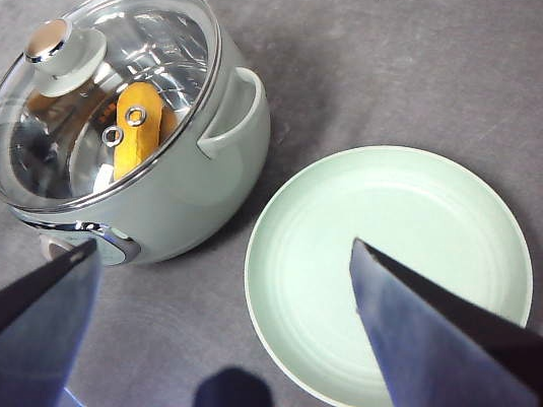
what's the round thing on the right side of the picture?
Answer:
it's a pale green plate.
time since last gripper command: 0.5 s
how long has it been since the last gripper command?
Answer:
it's been 0.5 seconds.
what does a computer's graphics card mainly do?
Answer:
renders images for the display
Would a 40 cm advance of the TCP along its approach vector fall short of the point located at (138,137)?
Answer:
No.
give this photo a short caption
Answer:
kitchen items on a grey surface
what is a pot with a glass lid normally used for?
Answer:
cooking food
